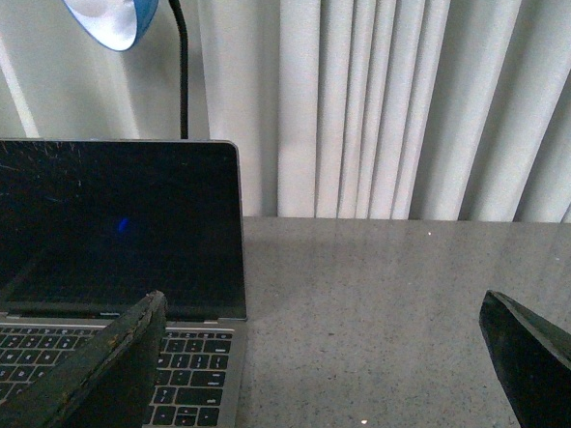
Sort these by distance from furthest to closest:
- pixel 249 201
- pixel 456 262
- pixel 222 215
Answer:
pixel 249 201
pixel 456 262
pixel 222 215

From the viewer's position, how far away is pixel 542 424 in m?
0.079

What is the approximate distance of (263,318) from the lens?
0.441 metres

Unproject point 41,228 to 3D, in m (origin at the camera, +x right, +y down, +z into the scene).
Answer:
(-0.236, 0.014, 0.368)

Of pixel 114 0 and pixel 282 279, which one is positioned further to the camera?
pixel 282 279

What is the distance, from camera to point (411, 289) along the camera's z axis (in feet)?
1.592

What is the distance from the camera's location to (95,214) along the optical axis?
0.358 meters

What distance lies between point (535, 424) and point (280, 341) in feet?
1.142

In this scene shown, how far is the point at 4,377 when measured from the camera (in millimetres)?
364

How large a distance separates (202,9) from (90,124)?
262 mm

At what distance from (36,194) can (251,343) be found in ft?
0.833

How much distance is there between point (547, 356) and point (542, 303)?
1.548 feet

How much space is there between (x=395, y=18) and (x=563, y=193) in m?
0.389

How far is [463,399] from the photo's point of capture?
35.1 centimetres

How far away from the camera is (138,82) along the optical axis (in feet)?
1.740

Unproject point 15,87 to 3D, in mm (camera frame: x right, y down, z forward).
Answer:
(-369, -173, 522)

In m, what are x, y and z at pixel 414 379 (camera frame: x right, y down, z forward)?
(0.126, 0.161, 0.370)

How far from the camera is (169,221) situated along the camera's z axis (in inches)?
14.17

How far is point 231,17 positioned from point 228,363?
403mm

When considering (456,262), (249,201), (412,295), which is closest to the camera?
(412,295)

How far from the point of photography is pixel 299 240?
579 mm

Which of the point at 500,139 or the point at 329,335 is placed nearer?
the point at 329,335

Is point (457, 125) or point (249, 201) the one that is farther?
point (249, 201)
